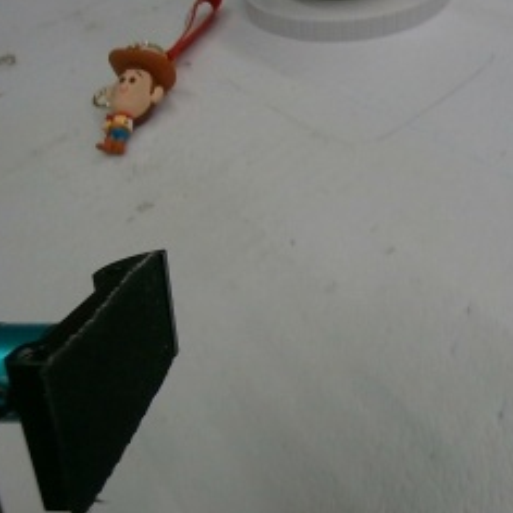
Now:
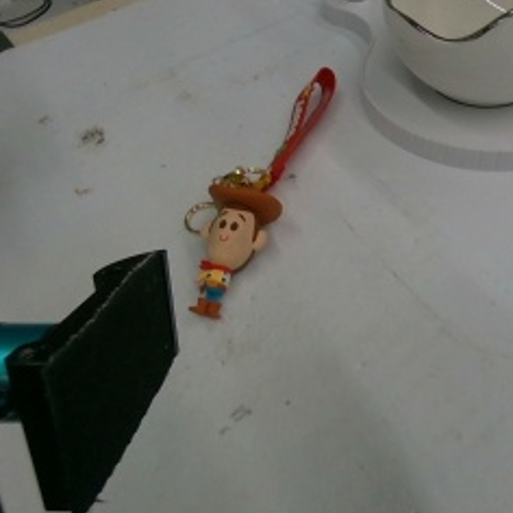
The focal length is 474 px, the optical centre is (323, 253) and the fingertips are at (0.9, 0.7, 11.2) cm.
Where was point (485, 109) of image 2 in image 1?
out of view
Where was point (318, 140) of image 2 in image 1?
[210, 39]
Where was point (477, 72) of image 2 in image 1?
out of view
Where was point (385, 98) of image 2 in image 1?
[265, 1]
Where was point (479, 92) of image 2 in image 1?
out of view
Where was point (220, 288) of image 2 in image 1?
[123, 129]
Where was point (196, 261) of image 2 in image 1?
[102, 120]
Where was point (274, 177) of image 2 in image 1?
[171, 57]
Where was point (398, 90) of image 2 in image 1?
out of view
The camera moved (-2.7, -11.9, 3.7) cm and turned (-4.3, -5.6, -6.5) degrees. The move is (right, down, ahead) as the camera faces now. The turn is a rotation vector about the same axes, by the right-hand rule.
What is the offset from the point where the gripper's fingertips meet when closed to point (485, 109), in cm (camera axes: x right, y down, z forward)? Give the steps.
Match in image 1: out of view, so can't triangulate
Depth ≈ 28.7 cm
Right of the camera = (x - centre x) × depth / focal length = (485 - 323) × 28.7 / 474 = 9.8 cm
Down from the camera = (y - centre y) × depth / focal length = (109 - 253) × 28.7 / 474 = -8.7 cm
Offset = (right, down, depth) - fingertips = (9.8, -8.7, 28.7) - (0.9, 0.7, 11.2) = (8.9, -9.4, 17.5) cm
Between the fingers? no
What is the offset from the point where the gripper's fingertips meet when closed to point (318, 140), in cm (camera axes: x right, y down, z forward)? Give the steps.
Match in image 1: (210, 39)
Lens distortion: small
Without the rotation = (210, 39) rotated by (4.3, 5.6, 6.5) degrees = (282, -11)
Parallax in y = -11 - 140 = -151 px
Pixels from centre = -11 - 253 = -264 px
Depth = (focal length × move down - pixels from centre × move ahead) / parallax = (474 × (-11.9) - (-264) × 3.7) / (-151) = (-5640.6 - (-976.8)) / (-151) = -4663.8 / (-151) = 30.9 cm
Right of the camera = (x - centre x) × depth / focal length = (318 - 323) × 30.9 / 474 = -0.3 cm
Down from the camera = (y - centre y) × depth / focal length = (140 - 253) × 30.9 / 474 = -7.4 cm
Offset = (right, down, depth) - fingertips = (-0.3, -7.4, 30.9) - (0.9, 0.7, 11.2) = (-1.2, -8.1, 19.7) cm
Between the fingers? no
